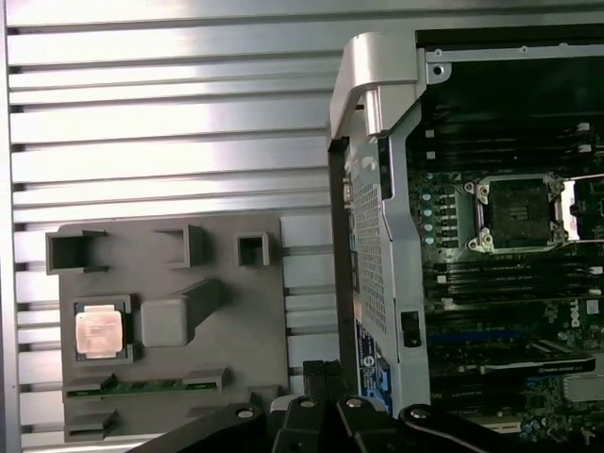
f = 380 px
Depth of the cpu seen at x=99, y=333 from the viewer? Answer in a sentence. The cpu seen at x=99, y=333 appears at a camera distance of 13.7 in.
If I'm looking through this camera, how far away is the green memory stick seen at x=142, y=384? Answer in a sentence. The depth of the green memory stick seen at x=142, y=384 is 14.0 in.
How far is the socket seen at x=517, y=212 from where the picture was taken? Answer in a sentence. The socket seen at x=517, y=212 is at a depth of 14.1 in.
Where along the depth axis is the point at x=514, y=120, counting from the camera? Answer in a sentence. In this image, the depth of the point at x=514, y=120 is roughly 14.2 in.
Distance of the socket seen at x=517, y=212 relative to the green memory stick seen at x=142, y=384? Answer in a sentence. The actual distance between the green memory stick seen at x=142, y=384 and the socket seen at x=517, y=212 is close to 15.6 in.
